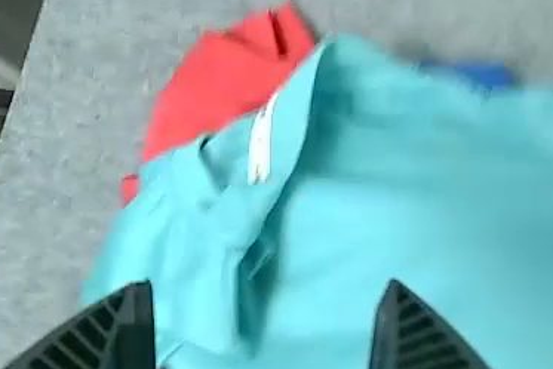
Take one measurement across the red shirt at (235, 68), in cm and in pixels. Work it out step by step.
True size: about 10.0 cm
Endpoints: (151, 116), (307, 29)
Size in pixels = sqrt((307 - 151)^2 + (116 - 29)^2) = 179 px
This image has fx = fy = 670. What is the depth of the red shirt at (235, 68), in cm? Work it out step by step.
Distance from the camera = focal length * true size / size in pixels = 670 * 10.0 / 179 = 37.4 cm
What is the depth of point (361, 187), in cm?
24.9
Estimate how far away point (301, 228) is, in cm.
25.8
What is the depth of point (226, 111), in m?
0.353
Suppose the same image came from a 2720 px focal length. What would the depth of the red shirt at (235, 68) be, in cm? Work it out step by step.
Distance from the camera = focal length * true size / size in pixels = 2720 * 10.0 / 179 = 152.0 cm
